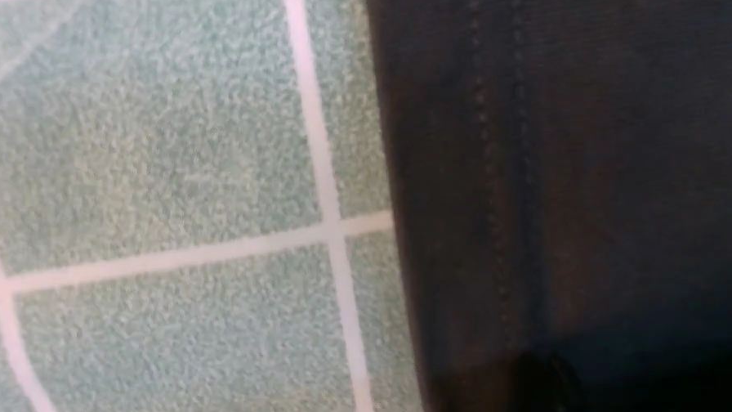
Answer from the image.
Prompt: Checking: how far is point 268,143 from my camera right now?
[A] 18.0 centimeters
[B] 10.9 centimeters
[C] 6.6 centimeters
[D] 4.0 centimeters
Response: B

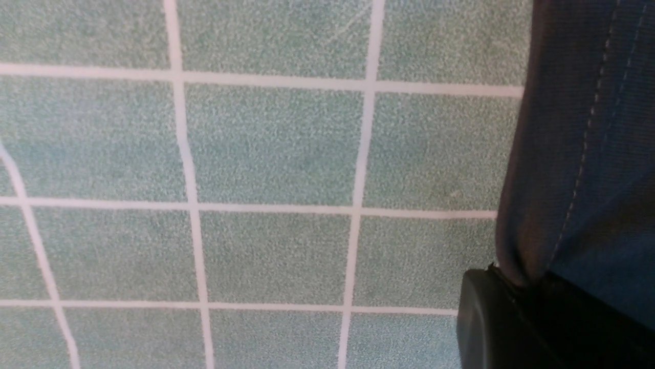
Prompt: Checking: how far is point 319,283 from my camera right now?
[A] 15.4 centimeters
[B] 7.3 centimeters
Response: A

